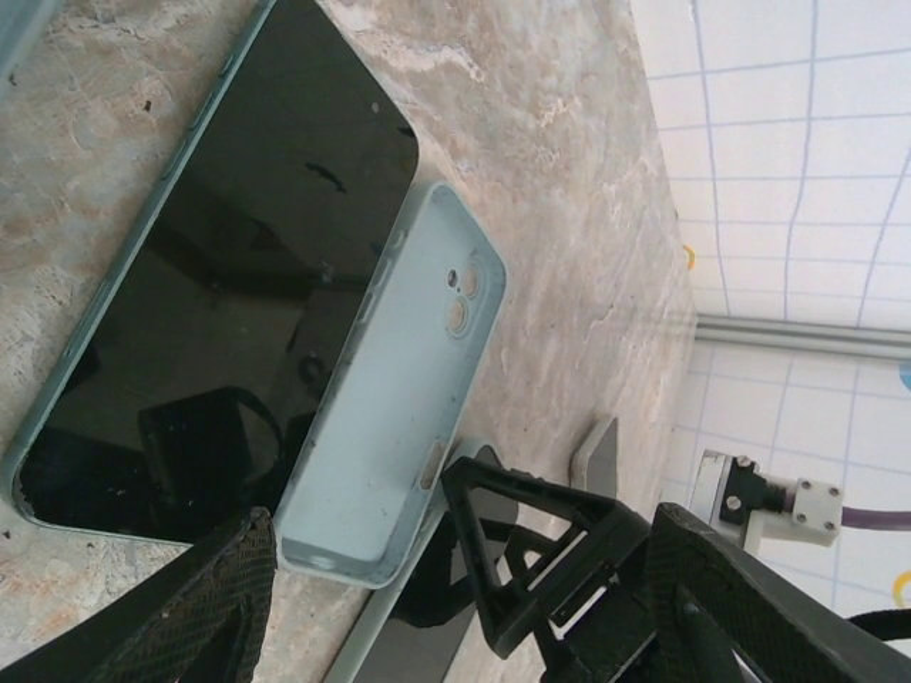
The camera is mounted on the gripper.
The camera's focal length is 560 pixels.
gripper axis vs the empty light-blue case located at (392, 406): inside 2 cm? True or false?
False
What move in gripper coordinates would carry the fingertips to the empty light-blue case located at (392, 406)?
2.6 cm left; 4.8 cm down; 11.2 cm forward
